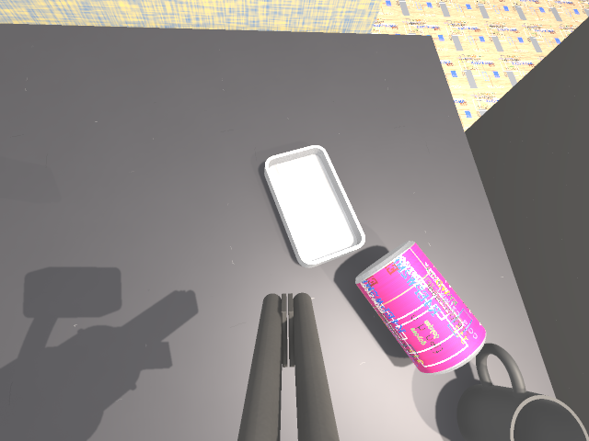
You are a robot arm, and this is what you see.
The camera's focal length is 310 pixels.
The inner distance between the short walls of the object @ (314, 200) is 0.129m.
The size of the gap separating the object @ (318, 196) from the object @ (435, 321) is 0.023m.
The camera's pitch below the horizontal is 69 deg.
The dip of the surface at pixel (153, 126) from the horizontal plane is 0 deg.
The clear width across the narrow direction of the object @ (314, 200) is 0.071m.
